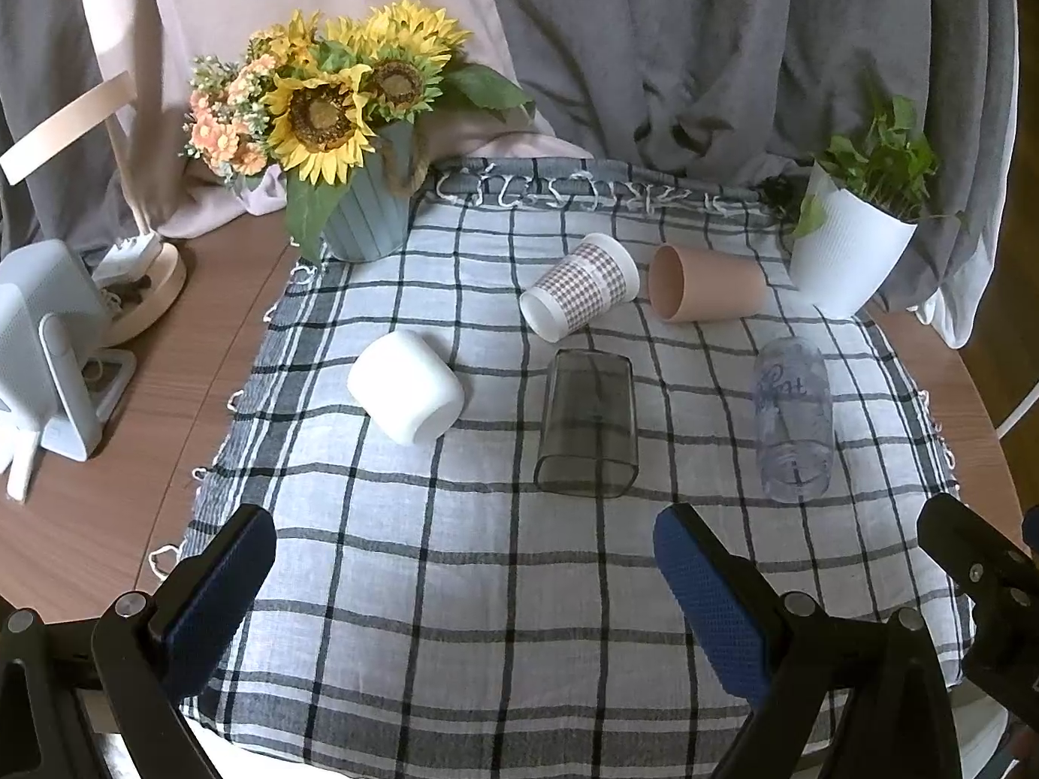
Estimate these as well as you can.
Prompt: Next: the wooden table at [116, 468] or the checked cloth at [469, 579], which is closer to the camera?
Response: checked cloth

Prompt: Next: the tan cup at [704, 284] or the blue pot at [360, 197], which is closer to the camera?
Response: tan cup

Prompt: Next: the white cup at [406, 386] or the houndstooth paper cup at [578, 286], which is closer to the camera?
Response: white cup

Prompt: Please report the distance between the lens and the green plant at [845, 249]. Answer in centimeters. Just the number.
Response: 34.6

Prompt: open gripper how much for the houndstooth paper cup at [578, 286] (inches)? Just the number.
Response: 2.2

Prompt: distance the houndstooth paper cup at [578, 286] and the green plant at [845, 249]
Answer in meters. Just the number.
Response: 0.309

